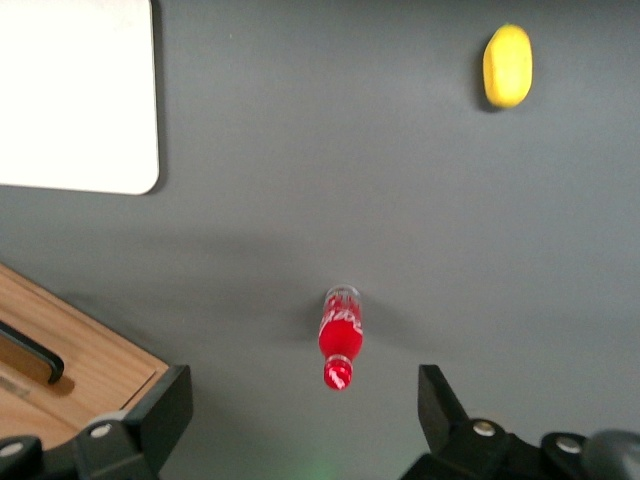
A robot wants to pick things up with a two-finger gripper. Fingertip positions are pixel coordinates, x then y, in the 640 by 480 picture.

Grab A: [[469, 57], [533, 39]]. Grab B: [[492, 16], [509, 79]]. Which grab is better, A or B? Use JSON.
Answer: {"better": "A", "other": "finger_hits_object"}

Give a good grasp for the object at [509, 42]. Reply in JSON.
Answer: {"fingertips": [[466, 76], [539, 68]]}

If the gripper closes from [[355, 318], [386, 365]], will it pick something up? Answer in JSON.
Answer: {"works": false, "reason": "misses"}

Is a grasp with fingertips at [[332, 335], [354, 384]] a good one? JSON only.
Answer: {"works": true}

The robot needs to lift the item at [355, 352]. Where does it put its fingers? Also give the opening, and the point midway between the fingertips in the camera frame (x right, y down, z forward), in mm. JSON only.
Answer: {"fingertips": [[315, 337], [360, 385]], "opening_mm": 73, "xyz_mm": [14, 128, 406]}

